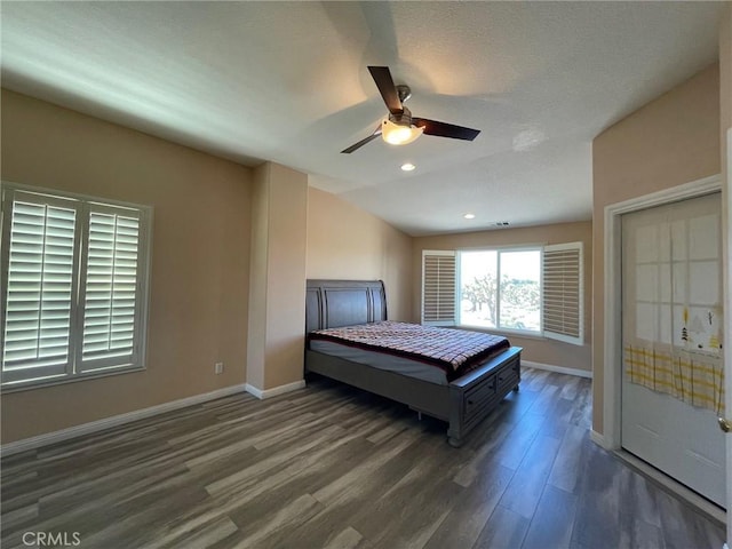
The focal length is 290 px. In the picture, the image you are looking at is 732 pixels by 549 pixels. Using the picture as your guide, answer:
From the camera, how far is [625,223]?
2.52 m

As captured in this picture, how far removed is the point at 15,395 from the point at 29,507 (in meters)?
1.02

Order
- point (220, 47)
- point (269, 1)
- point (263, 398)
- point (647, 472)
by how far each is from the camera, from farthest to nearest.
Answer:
point (263, 398) → point (647, 472) → point (220, 47) → point (269, 1)

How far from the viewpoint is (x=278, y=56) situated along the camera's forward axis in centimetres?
190

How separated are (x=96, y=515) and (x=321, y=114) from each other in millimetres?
3198

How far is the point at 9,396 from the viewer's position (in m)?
2.33

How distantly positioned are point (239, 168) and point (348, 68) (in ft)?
7.61

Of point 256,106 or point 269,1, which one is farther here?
point 256,106

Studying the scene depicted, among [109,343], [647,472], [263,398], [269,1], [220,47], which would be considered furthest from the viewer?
[263,398]

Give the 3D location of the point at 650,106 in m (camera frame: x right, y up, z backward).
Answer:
(2.15, 1.27, -2.22)

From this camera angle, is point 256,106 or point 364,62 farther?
point 256,106

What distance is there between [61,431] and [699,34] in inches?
209

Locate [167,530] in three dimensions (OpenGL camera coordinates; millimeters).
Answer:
(-1134, -1461, -1676)

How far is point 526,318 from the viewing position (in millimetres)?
5262

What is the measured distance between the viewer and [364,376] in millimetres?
3393

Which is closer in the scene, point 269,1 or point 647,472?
point 269,1

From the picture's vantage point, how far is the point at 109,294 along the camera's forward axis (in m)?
2.78

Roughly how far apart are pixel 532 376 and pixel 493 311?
4.69 feet

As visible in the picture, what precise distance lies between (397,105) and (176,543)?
2832 millimetres

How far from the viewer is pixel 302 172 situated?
3.87 m

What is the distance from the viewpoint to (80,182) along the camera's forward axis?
2639mm

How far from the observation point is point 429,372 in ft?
9.39

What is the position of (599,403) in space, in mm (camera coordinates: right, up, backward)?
(2090, -1150, -2621)
